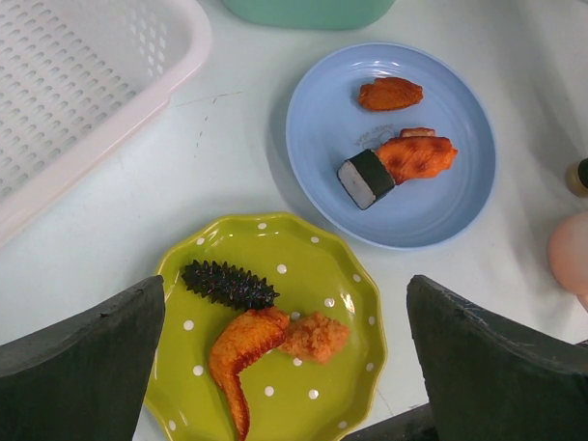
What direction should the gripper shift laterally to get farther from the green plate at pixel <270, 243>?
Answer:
right
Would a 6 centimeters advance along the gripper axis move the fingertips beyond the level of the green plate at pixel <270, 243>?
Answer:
nope
